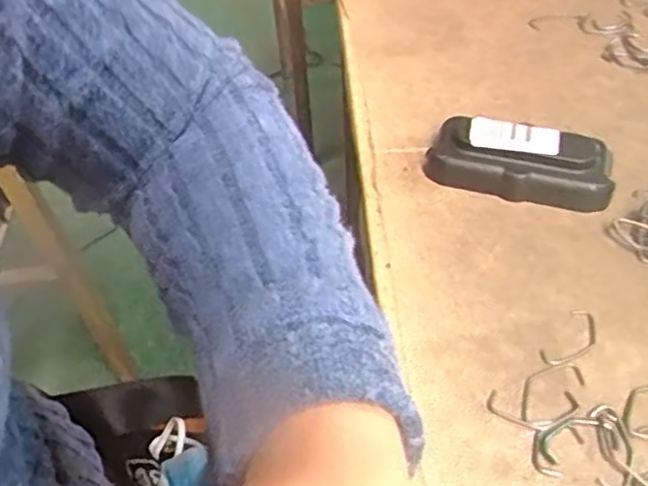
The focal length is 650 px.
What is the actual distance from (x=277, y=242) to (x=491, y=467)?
165 mm

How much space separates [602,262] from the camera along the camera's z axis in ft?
1.194

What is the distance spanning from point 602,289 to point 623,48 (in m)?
0.241

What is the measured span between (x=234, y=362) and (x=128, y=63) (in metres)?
0.108

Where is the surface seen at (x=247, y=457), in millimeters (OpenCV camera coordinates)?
(-19, 52, 158)

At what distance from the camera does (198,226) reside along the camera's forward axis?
21.7cm

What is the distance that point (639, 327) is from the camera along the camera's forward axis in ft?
1.109

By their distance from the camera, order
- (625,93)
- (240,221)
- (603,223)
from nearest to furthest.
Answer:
(240,221)
(603,223)
(625,93)

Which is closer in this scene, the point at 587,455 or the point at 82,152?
the point at 82,152

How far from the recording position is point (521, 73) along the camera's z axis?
48.4 cm

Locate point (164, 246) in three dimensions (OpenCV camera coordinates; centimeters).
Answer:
(-5.7, 0.1, 23.0)

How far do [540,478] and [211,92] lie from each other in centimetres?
22.0

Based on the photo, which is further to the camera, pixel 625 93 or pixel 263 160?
pixel 625 93

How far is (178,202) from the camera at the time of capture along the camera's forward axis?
0.228 meters

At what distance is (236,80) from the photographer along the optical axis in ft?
0.854

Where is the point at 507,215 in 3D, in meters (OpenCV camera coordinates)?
(0.111, -0.017, 0.393)

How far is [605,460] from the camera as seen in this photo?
0.294 metres

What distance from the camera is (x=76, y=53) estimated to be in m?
0.201

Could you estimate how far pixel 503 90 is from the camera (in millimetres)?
472

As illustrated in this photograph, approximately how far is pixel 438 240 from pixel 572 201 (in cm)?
8.6

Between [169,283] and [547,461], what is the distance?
0.619 ft

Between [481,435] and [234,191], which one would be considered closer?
[234,191]

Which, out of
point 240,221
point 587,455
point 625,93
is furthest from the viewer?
point 625,93
